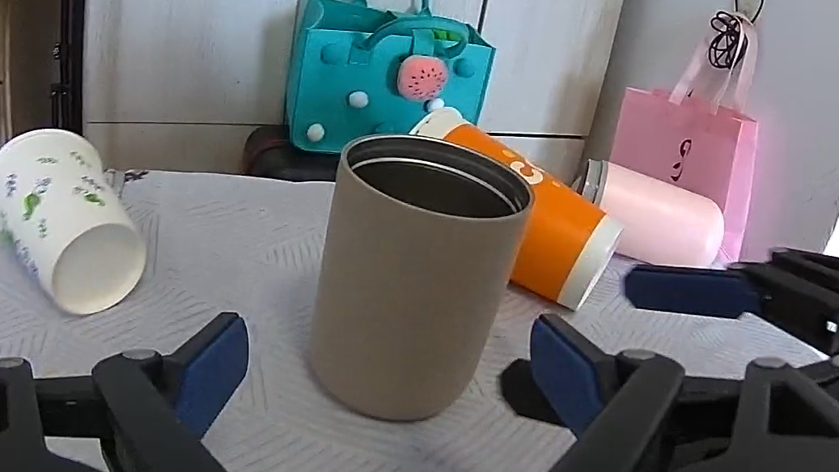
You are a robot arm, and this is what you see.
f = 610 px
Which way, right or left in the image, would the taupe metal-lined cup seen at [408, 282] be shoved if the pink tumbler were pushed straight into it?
left
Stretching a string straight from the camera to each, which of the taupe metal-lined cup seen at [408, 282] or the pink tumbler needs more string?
the pink tumbler
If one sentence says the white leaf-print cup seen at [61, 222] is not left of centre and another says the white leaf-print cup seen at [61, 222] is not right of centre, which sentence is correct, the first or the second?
the second
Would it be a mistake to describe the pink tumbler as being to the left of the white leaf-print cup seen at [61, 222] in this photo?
yes
